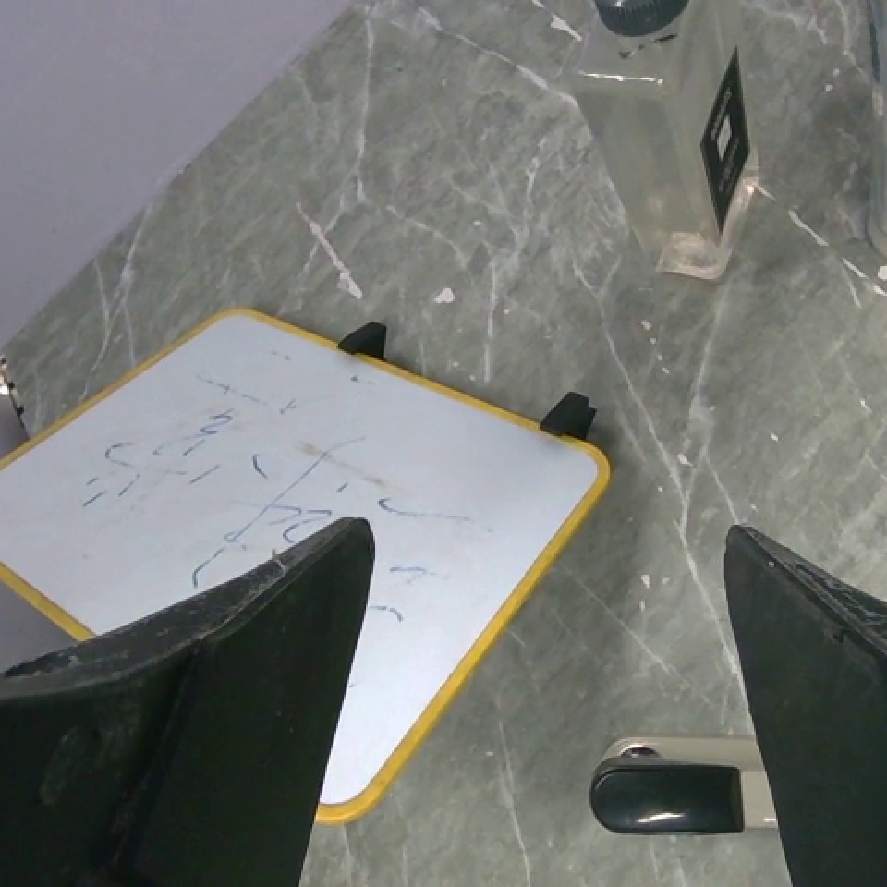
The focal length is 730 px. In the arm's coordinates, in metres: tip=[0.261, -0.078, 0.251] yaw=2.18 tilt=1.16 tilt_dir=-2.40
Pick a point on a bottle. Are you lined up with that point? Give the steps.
Bottle: pixel (658, 72)
Spot straight below the gripper: (709, 606)
Offset right in the picture ≈ 0.013 m, after correcting for the viewing angle (in raw pixels, the point is left of the landing spot)
Offset up in the picture ≈ 0.184 m
Picture right, in the arm's axes = (cos(yaw), sin(yaw)) = (cos(2.18), sin(2.18)) = (-0.572, 0.820)
Picture up, in the arm's axes = (-sin(yaw), cos(yaw)) = (-0.820, -0.572)
Move = offset right × picture right + offset up × picture up = 0.013 × (-0.572, 0.820) + 0.184 × (-0.820, -0.572) = (-0.158, -0.095) m
Goal = tip + move = (0.261, -0.078) + (-0.158, -0.095) = (0.103, -0.173) m
Distance to move = √((-0.158)² + (-0.095)²) = 0.184 m
Lined up (within 0.02 m)? 0.184 ≥ 0.02, so no
